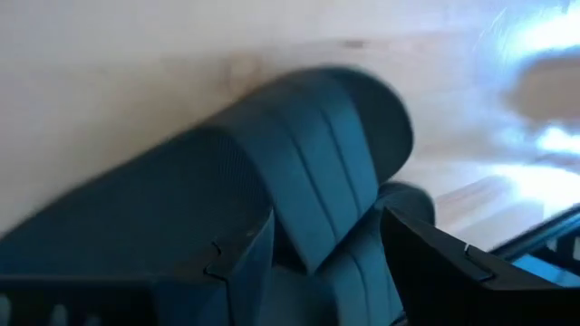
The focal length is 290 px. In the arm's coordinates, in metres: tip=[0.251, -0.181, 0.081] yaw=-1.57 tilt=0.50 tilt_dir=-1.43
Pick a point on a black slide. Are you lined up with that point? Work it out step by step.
Black slide: pixel (299, 172)
Going straight down, the gripper lands at: (284, 192)
Error right in the picture ≈ 0.009 m
Error up in the picture ≈ 0.007 m
Picture right, in the arm's axes = (cos(yaw), sin(yaw)) = (cos(-1.57), sin(-1.57)) = (0.001, -1.000)
Picture up, in the arm's axes = (-sin(yaw), cos(yaw)) = (1.000, 0.001)
Move = error right × picture right + error up × picture up = 0.009 × (0.001, -1.000) + 0.007 × (1.000, 0.001) = (0.007, -0.009) m
Goal = tip + move = (0.251, -0.181) + (0.007, -0.009) = (0.258, -0.190) m
Length of the move = √(0.007² + (-0.009)²) = 0.011 m
Lined up (within 0.02 m)? 0.011 < 0.02, so yes
